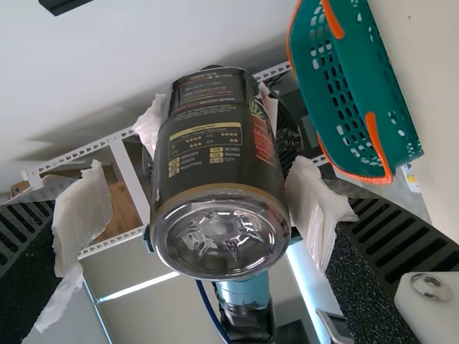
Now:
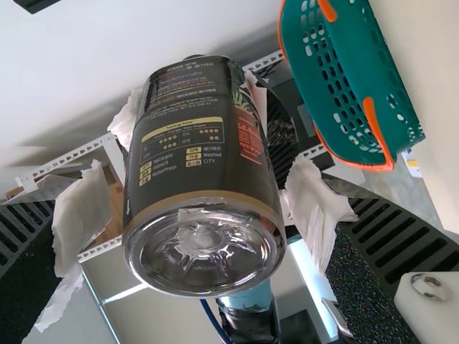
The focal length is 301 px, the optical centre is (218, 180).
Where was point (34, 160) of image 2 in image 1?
[41, 155]
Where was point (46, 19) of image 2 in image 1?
[67, 21]
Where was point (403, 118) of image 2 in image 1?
[404, 134]
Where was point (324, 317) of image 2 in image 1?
[318, 328]
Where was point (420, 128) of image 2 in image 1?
[419, 144]
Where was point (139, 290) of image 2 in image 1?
[135, 291]
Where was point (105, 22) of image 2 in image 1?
[122, 26]
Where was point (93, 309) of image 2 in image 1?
[88, 308]
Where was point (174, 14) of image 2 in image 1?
[188, 22]
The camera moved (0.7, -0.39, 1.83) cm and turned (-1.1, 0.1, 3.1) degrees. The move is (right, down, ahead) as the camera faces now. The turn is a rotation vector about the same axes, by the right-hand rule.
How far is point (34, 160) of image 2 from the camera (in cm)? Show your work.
In image 1: (41, 155)
Lens distortion: small
Without the rotation = (41, 155) rotated by (1.1, -0.1, -3.1) degrees = (39, 159)
Parallax in x = 39 - 34 = 5 px, too small to triangulate
Depth ≈ 141.0 cm
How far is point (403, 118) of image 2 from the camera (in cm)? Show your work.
In image 1: (404, 134)
Lens distortion: small
Without the rotation = (404, 134) rotated by (1.1, -0.1, -3.1) degrees = (401, 118)
Parallax in x = 401 - 403 = -2 px, too small to triangulate
Depth ≈ 46.4 cm
